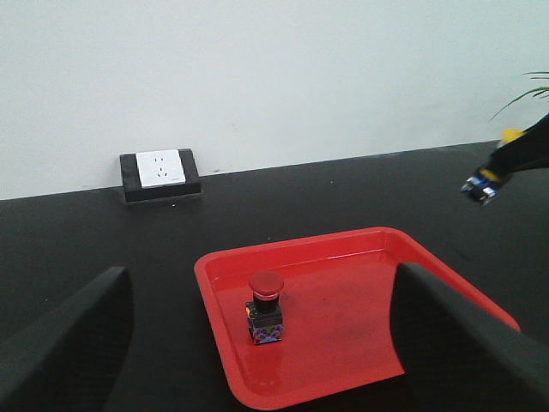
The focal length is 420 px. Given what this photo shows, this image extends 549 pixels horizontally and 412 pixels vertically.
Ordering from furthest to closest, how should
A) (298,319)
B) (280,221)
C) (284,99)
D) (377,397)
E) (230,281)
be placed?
1. (284,99)
2. (280,221)
3. (230,281)
4. (298,319)
5. (377,397)

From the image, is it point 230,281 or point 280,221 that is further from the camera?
point 280,221

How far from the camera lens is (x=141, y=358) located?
46.7 cm

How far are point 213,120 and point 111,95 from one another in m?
0.209

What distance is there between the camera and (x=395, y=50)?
1.009m

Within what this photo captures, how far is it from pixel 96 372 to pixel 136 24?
80.1cm

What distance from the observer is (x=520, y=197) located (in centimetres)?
88.0

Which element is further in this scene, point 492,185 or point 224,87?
point 224,87

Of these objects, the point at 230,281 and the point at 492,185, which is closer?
the point at 492,185

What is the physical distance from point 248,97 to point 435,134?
55.9cm

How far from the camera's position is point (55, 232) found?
720mm

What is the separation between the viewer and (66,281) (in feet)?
1.948

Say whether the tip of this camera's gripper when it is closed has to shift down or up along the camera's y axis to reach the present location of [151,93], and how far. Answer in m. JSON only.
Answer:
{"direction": "up", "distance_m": 0.218}

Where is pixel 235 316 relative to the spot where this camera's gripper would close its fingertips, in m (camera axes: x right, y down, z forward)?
(-0.037, 0.128, 0.403)

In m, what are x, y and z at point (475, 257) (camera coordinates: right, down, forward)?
(0.330, 0.108, 0.672)

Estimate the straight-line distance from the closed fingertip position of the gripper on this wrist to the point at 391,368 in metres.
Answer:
0.357

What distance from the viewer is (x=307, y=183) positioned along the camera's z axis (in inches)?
36.52

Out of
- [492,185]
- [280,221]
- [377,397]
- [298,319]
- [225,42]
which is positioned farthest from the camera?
[225,42]

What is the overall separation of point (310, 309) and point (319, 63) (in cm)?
60.4

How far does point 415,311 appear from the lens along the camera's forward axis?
0.347 feet

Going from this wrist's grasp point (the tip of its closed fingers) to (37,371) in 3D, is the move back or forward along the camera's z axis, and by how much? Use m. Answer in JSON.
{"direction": "back", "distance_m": 0.050}

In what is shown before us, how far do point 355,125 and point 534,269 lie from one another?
53.0 centimetres

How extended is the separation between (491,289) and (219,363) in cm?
39.3

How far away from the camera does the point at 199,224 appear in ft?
2.460

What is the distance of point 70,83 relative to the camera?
792mm

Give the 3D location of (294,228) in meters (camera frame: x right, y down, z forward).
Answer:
(0.051, 0.071, 0.742)

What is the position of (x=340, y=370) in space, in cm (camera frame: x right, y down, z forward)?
(8.0, 19.4, 45.4)
